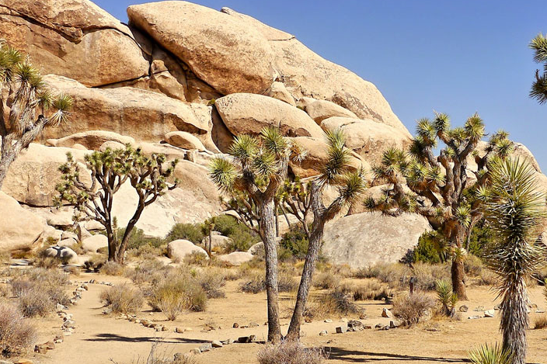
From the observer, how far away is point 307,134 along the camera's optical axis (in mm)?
54423

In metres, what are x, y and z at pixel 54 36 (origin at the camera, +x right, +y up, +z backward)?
(-17.59, 11.72, -51.37)

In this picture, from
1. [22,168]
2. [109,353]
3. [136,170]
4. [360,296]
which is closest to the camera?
[109,353]

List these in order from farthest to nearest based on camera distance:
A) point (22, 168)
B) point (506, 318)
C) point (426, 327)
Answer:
point (22, 168) → point (426, 327) → point (506, 318)

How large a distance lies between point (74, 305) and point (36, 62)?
120 feet

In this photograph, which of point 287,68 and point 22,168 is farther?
point 287,68

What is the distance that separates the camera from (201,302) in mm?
19070

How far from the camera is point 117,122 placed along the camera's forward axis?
51.1 metres

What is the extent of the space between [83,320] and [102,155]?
1528cm

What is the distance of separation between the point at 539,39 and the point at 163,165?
123 ft

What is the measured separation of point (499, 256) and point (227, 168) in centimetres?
751

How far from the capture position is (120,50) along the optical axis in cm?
5315

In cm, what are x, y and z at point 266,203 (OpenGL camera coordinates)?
(-15, -46, -1326)

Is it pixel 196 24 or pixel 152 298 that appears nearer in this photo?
pixel 152 298

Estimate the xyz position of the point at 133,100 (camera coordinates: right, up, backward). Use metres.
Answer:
(-11.48, 6.70, -51.97)

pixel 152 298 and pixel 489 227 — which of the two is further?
pixel 152 298

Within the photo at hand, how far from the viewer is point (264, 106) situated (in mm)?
54394

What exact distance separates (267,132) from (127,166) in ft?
61.4

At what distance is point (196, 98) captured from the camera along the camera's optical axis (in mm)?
57273

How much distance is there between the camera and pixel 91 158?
31.2 metres

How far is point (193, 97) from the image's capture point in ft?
187

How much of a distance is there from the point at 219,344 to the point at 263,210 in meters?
3.00

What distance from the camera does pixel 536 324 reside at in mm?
16025
